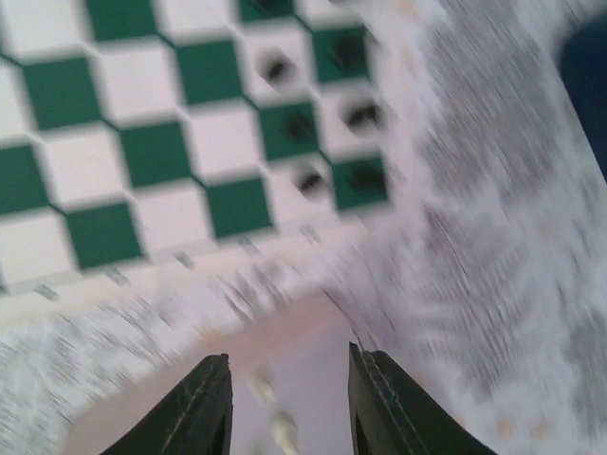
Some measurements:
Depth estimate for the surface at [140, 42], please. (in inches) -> 8.0 in.
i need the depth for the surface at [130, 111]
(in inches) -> 8.2 in.
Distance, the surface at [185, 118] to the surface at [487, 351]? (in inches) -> 10.2 in.
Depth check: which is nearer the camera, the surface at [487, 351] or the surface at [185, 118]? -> The surface at [185, 118].
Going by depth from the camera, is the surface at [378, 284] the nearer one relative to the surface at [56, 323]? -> No.
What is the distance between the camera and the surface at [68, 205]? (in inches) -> 8.2 in.
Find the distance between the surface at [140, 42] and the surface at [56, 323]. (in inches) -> 6.2 in.
